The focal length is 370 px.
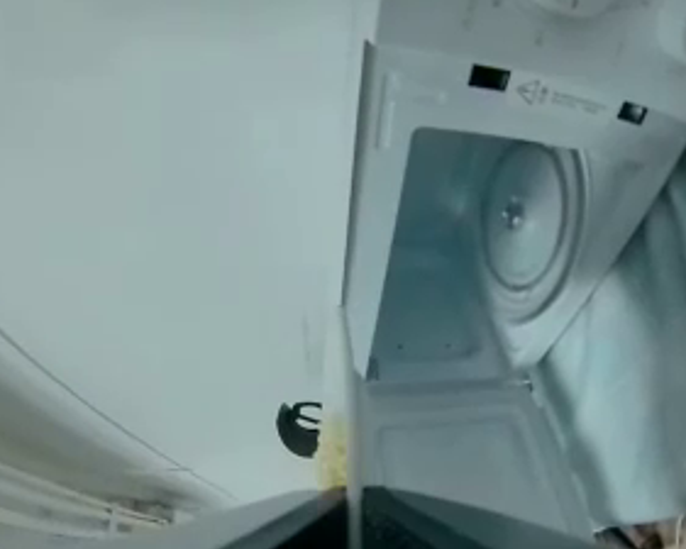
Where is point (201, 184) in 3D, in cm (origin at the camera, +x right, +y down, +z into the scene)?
(-26.7, -17.2, 67.0)

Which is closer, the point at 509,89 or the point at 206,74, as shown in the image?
the point at 509,89

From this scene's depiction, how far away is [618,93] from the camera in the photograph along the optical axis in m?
0.16

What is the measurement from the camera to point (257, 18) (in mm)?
458

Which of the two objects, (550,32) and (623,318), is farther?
(623,318)

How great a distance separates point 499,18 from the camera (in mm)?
125

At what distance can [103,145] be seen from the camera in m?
0.59

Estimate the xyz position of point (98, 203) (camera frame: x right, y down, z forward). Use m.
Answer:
(-0.503, -0.151, 0.686)

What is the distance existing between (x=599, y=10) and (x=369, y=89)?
0.11m

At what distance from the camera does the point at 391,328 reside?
44.6 cm

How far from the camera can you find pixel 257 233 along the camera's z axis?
0.76 metres

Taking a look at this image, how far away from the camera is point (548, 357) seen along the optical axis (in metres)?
0.38

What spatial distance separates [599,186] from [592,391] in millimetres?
193

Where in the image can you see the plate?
[352,411]

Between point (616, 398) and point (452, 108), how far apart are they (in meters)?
0.28

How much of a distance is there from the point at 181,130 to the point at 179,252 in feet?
0.99

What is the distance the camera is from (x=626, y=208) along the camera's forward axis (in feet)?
0.80
